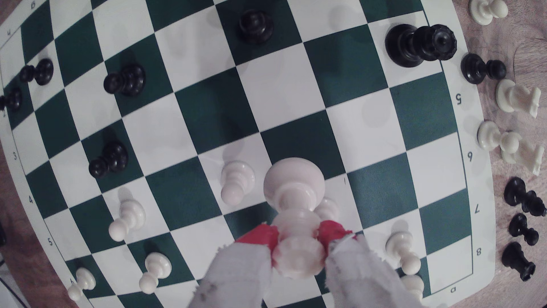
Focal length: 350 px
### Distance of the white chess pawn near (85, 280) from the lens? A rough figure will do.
21 cm

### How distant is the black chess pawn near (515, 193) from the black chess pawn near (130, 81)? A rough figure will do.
25 cm

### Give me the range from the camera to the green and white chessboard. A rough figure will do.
19 cm

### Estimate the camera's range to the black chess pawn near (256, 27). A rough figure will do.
15 cm

